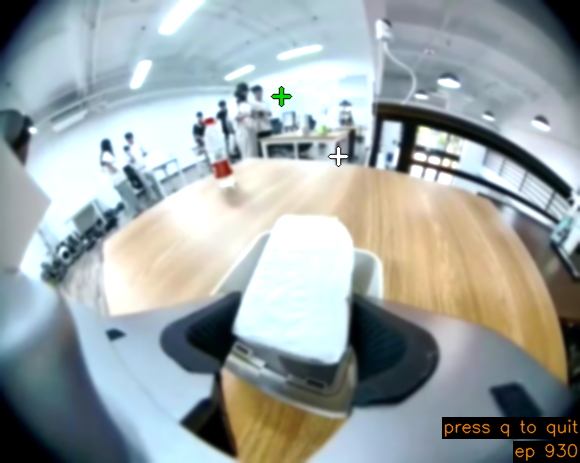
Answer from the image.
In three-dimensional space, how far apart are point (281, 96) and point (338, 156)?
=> Approximately 301.5 centimeters.
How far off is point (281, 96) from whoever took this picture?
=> It's roughly 374.2 centimeters from the lens.
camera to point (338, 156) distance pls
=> It's 325.6 centimeters away.
